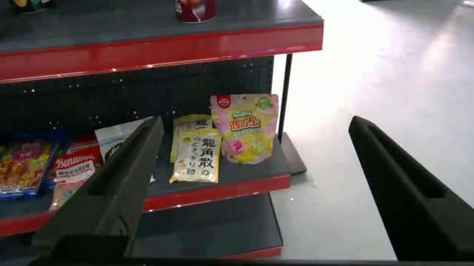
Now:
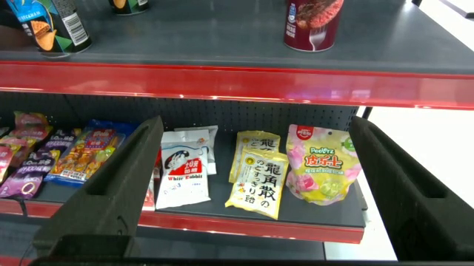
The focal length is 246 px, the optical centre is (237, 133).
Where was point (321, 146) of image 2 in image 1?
[240, 111]
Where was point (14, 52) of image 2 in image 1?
out of view
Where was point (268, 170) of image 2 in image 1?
[204, 144]
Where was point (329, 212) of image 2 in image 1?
[261, 167]
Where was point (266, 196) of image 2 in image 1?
[205, 165]
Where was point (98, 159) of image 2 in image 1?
[31, 169]
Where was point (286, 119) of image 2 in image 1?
hidden
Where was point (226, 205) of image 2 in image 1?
[170, 182]
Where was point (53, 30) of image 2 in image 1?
out of view
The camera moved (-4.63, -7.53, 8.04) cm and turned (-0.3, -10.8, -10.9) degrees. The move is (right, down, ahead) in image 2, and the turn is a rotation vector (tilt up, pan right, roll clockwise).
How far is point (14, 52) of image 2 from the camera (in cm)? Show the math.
Same point in image 1: out of view, so can't triangulate
Estimated depth ≈ 32.3 cm
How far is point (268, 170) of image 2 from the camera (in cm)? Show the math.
Same point in image 1: (204, 144)
Lens distortion: small
Corrected for the turn = (204, 144) rotated by (0.3, 10.8, 10.9) degrees = (249, 141)
Parallax in y = 141 - 170 = -29 px
Pixels from centre = 141 - 133 = 8 px
Depth = (focal length * move down - pixels from centre * move ahead) / parallax = (246 * (-7.53) - 8 * 8.04) / (-29) = (-1852.38 - 64.32) / (-29) = -1916.7 / (-29) = 66.1 cm
